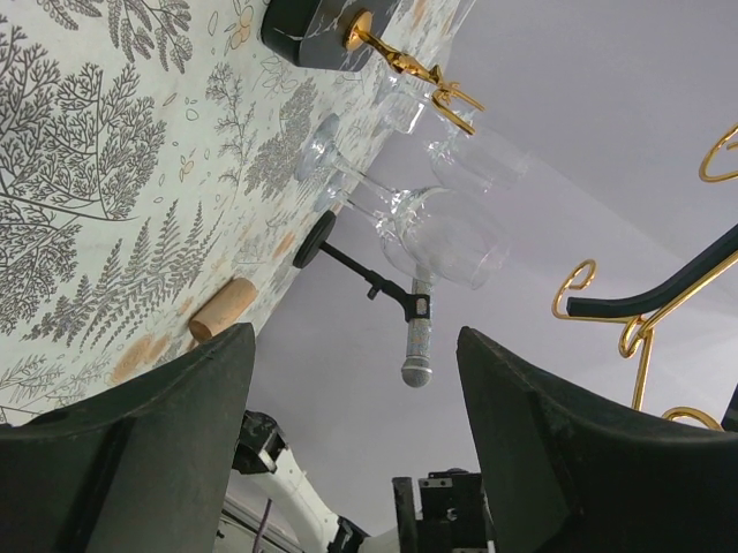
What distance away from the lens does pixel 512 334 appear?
1033 mm

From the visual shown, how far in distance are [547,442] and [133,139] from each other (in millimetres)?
164

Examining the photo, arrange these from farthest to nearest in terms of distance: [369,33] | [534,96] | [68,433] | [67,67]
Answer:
1. [534,96]
2. [369,33]
3. [67,67]
4. [68,433]

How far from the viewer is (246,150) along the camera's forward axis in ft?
0.883

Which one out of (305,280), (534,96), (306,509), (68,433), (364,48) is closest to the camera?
(68,433)

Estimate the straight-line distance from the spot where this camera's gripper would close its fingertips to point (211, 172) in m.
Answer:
0.145

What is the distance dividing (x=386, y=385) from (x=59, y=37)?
38.05 inches

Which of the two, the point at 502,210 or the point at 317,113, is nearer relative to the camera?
the point at 317,113

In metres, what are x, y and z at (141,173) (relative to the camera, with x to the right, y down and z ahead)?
(-0.088, -0.043, 0.181)

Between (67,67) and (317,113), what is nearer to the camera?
(67,67)

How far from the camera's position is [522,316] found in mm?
1034

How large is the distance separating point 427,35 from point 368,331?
0.614 metres

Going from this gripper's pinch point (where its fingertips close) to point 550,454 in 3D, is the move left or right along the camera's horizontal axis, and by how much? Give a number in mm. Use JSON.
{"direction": "right", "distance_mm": 34}

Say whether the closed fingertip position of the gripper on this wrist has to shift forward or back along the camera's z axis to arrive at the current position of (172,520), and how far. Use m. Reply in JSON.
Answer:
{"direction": "back", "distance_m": 0.064}

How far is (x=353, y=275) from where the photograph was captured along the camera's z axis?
1.016m

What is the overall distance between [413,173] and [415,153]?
0.045 m

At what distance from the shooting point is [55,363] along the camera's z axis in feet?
0.694

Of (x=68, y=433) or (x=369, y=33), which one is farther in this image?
(x=369, y=33)

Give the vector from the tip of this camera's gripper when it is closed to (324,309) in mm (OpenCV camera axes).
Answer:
(-78, 46, 864)

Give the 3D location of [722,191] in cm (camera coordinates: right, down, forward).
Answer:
(65.6, -16.1, 80.8)

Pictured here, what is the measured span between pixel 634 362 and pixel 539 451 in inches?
44.01

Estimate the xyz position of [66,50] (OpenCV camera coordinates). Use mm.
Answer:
(-76, -59, 115)

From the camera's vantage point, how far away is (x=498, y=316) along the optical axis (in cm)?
103.2

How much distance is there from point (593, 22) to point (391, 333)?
675 mm

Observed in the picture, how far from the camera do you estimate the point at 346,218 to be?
3.318 ft

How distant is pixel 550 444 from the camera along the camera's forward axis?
0.078 m

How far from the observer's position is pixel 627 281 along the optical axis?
1036mm
